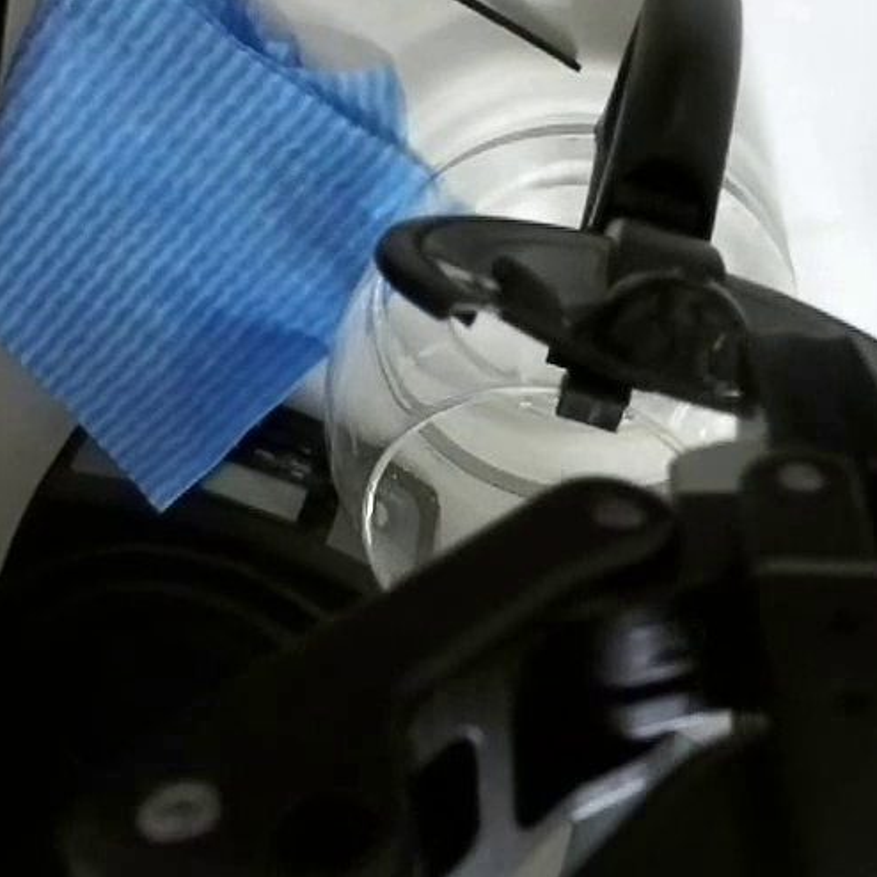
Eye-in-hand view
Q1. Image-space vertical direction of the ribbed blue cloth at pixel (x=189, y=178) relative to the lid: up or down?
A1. up

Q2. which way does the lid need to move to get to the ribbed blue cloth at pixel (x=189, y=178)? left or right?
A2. left

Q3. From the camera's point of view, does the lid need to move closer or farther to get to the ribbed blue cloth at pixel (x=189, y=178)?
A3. farther

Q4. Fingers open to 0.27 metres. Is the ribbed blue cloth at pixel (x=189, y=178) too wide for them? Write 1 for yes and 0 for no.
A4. 0

